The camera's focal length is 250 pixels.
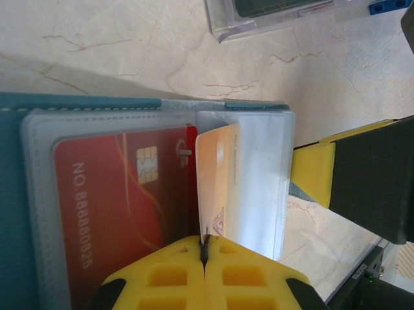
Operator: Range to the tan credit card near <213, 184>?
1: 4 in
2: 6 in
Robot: 1
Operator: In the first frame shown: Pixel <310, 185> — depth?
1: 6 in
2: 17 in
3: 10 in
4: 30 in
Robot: 1
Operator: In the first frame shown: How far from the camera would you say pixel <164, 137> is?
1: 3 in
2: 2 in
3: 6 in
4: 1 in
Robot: 1
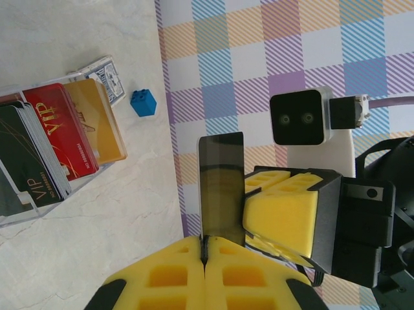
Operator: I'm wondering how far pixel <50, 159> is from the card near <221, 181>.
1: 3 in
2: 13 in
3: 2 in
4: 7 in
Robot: 4
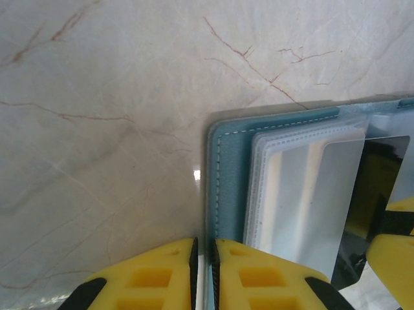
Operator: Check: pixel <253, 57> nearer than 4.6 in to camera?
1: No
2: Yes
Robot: 2
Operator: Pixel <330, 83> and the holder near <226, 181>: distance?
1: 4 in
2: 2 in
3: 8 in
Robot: 2
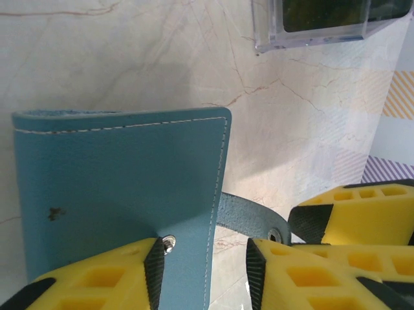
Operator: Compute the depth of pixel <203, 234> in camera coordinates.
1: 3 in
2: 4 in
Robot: 2
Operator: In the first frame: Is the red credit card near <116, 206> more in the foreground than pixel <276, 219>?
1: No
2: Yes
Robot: 2
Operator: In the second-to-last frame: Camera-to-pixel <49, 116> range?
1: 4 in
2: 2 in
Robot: 2
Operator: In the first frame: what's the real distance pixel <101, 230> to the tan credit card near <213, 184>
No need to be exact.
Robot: 2 in
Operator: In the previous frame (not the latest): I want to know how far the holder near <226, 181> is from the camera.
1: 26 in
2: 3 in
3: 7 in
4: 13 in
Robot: 2
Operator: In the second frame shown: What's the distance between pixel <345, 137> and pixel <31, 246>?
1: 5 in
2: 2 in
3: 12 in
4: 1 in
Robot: 3
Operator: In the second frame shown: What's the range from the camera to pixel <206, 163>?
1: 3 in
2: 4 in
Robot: 2
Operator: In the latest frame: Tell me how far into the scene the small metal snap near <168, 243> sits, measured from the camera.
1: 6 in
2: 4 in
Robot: 2
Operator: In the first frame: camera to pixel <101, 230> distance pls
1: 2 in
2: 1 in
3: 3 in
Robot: 3
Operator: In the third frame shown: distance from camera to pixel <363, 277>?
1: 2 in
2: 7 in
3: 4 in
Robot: 2
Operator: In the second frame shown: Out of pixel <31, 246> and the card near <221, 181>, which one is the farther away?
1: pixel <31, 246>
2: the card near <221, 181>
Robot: 1
